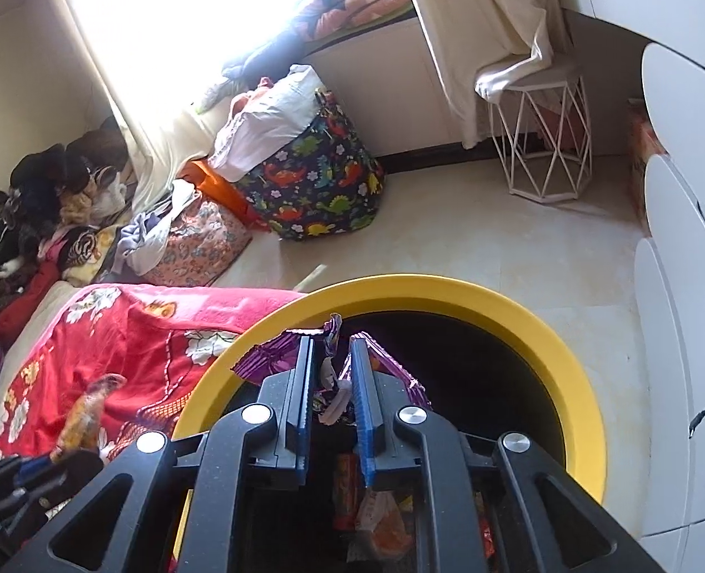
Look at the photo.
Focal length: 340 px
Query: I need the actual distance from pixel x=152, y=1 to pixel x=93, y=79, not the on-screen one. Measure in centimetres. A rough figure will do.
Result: roughly 57 cm
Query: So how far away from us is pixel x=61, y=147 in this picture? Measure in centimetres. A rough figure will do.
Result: roughly 118 cm
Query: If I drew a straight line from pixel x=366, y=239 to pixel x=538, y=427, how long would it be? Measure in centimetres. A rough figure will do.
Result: roughly 108 cm
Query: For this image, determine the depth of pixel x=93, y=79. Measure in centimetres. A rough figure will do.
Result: roughly 123 cm
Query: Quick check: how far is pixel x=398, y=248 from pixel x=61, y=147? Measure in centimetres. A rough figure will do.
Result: roughly 176 cm
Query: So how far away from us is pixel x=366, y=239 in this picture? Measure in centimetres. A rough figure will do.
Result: roughly 123 cm
